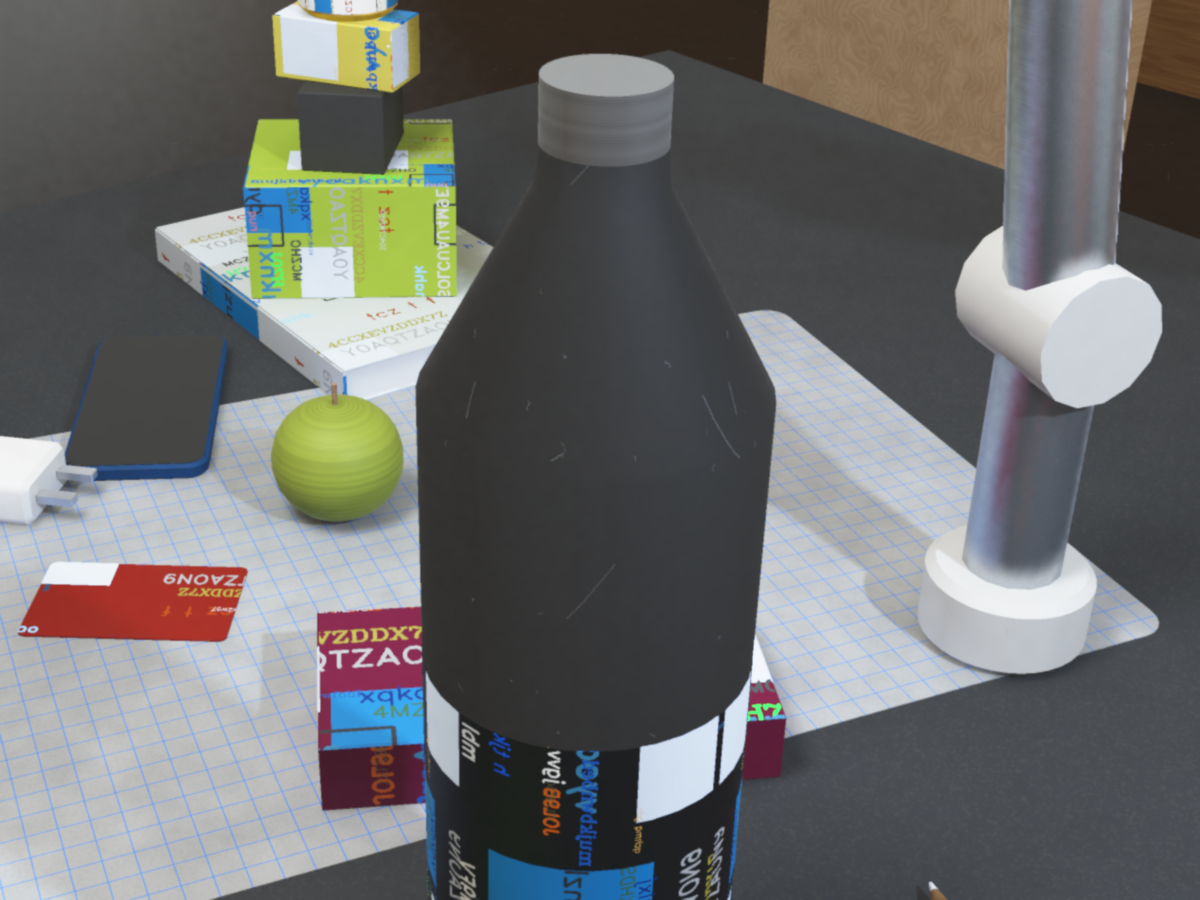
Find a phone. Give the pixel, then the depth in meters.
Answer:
(150, 407), 0.870 meters

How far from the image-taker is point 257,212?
92.8 centimetres

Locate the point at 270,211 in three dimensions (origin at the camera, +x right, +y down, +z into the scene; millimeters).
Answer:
(-175, -127, 928)

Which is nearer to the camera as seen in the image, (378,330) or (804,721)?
(804,721)

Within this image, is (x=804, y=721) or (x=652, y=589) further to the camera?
(x=804, y=721)

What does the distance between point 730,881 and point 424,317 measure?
19.96 inches

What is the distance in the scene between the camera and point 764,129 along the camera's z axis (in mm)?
1280

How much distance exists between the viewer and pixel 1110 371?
2.138 feet

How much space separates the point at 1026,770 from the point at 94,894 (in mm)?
343

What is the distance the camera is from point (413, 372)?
2.999 feet

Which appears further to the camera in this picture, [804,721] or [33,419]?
[33,419]

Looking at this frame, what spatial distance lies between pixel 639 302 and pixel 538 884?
0.524 ft

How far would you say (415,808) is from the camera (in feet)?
2.079

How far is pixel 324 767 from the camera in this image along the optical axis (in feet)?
2.035

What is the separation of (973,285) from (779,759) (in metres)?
0.195

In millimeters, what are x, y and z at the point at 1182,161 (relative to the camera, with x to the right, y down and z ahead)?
(1154, -572, 3454)

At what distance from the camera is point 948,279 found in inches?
41.60

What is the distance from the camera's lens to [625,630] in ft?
1.343
